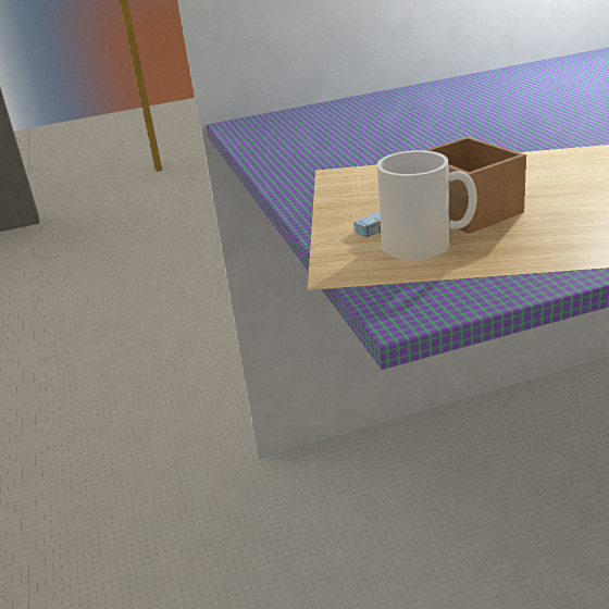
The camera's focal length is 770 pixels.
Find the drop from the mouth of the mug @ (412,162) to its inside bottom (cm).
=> About 10.8 cm
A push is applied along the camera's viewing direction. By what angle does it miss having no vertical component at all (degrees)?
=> About 30°
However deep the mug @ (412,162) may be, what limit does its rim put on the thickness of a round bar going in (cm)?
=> About 7.7 cm
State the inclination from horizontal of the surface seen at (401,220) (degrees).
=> About 90°
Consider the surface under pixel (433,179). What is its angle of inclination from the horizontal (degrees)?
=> About 90°
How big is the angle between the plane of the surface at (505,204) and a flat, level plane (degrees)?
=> About 90°
